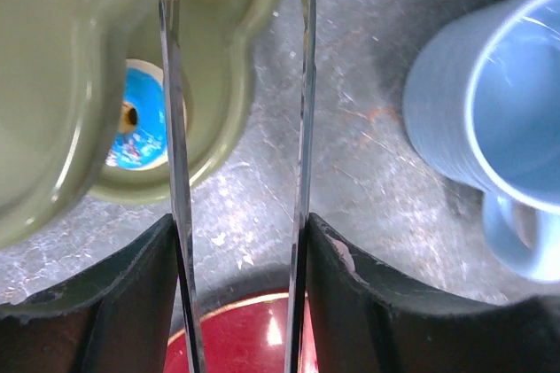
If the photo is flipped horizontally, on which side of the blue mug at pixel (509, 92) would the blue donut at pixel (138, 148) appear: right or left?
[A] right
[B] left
[A] right
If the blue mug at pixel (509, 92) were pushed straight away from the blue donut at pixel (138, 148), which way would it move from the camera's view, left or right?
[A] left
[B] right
[B] right
